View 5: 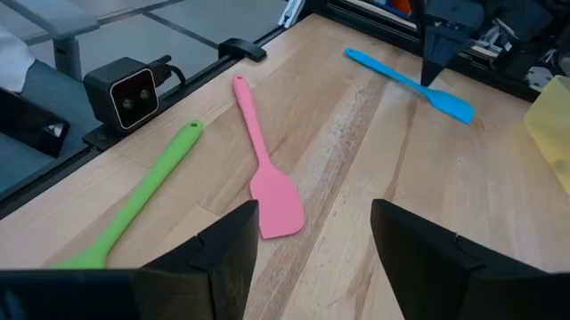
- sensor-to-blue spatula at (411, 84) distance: 42.8 cm
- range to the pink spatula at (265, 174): 25.1 cm
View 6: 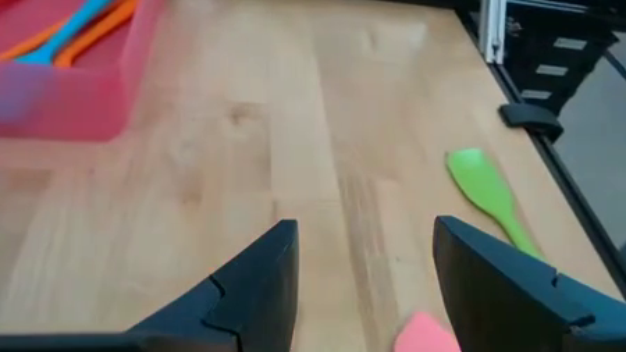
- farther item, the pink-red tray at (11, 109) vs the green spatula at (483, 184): The green spatula
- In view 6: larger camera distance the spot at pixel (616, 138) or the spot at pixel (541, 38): The spot at pixel (616, 138)
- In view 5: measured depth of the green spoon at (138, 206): 20.6 cm
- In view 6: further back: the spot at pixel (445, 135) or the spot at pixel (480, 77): The spot at pixel (480, 77)
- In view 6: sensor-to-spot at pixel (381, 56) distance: 44.1 cm
